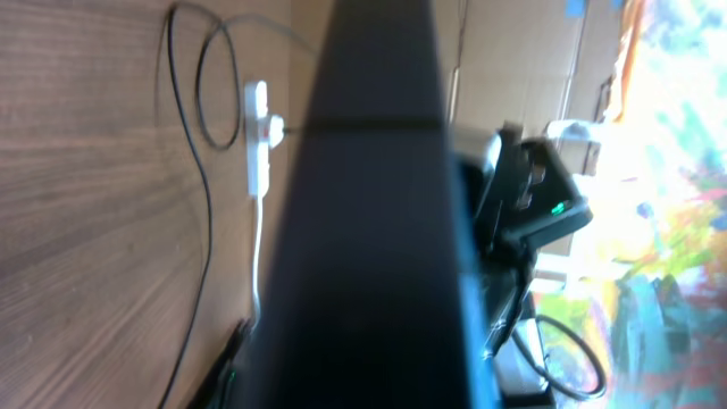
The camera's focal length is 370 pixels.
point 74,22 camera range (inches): 10.4
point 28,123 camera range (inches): 9.2
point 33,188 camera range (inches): 9.5
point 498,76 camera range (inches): 38.2
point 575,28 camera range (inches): 36.8
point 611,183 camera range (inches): 40.9
